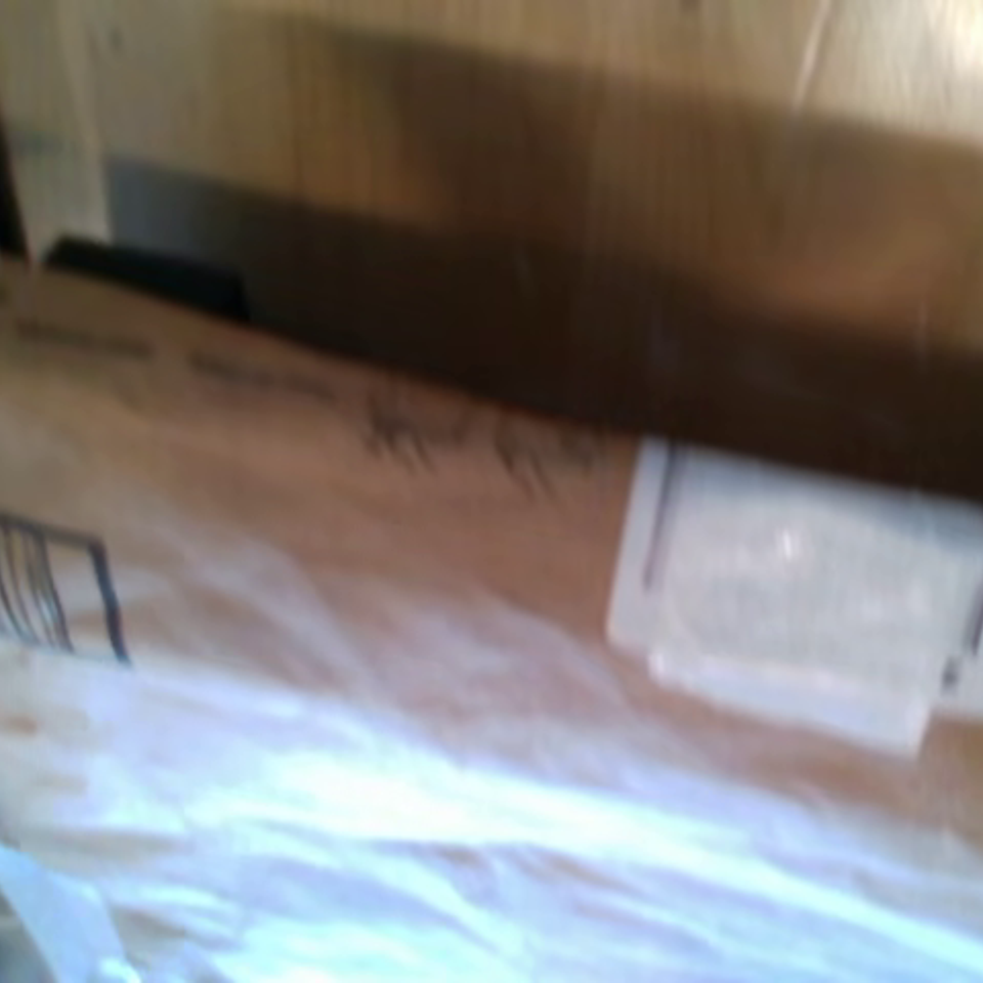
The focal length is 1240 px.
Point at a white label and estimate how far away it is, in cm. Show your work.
Location: (826, 592)
Edge pixels: (831, 729), (871, 486)
Size in the image = √((871 - 831)² + (729 - 486)²) = 246 px
Real size ≈ 4.4 cm
Distance = focal length · real size / size in the image = 1240 · 4.4 / 246 = 22.2 cm
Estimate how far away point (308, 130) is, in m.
0.30
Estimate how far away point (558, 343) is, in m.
0.32
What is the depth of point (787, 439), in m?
0.31
